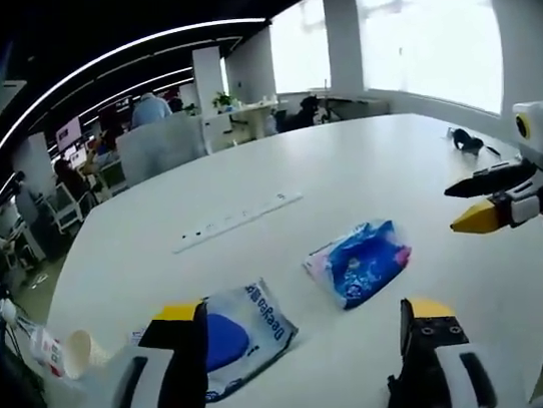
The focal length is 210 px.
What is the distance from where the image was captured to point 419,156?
58.0 centimetres

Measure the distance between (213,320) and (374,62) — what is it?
2.853 metres

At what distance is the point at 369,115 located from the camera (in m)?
1.945

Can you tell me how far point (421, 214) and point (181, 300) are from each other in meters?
0.451

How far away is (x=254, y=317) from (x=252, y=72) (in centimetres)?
551.6

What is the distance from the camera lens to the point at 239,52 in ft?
15.639

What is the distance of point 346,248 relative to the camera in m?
0.262

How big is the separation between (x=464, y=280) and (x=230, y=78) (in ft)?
23.210

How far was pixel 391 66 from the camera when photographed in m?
1.775

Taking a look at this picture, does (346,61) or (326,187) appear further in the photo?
(346,61)

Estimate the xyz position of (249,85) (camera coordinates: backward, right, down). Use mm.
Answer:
(-4897, -633, -3060)

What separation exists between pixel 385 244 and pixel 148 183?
0.857 meters

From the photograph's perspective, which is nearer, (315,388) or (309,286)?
(315,388)

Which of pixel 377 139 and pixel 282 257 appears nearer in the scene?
pixel 282 257

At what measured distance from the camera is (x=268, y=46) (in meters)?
3.624

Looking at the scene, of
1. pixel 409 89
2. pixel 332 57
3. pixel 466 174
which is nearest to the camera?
pixel 466 174

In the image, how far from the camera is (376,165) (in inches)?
21.77

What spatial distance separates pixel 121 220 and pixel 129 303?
0.375 meters

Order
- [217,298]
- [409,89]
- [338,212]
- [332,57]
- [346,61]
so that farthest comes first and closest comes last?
[332,57] → [346,61] → [409,89] → [338,212] → [217,298]

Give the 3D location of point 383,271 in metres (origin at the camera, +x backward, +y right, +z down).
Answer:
(-0.238, 0.144, 0.087)

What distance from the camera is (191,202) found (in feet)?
1.777

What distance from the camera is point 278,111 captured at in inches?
96.18

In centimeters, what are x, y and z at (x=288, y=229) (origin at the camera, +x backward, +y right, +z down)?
(-38.0, 3.0, 4.5)
